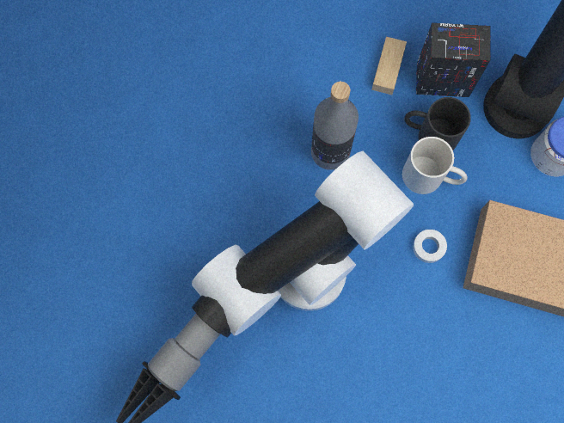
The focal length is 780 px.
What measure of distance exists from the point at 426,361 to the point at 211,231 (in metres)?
0.462

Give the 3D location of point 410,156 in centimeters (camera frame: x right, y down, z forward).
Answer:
(23.1, -10.0, 141.2)

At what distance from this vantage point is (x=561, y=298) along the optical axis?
1.387 meters

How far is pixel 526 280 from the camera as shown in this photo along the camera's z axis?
139.5 cm

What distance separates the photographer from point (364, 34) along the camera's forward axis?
1589mm

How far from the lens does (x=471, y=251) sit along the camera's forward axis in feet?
4.836

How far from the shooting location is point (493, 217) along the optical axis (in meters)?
1.424

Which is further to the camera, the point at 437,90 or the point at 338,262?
the point at 437,90

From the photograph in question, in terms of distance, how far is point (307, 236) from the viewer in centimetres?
122.1

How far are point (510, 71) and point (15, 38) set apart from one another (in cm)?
98.2

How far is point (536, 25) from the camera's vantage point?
1591 millimetres

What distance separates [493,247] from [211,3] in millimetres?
747

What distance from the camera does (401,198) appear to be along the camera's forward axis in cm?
117.8

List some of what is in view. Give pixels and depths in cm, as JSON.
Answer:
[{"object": "block", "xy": [389, 65], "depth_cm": 154.0}, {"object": "box", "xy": [452, 59], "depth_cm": 139.7}, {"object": "jar", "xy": [563, 145], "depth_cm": 141.2}, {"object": "mug", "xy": [443, 120], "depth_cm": 153.8}]

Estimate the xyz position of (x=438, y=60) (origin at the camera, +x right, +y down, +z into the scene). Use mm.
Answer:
(279, -270, 1404)

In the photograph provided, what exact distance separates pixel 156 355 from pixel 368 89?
0.664 metres
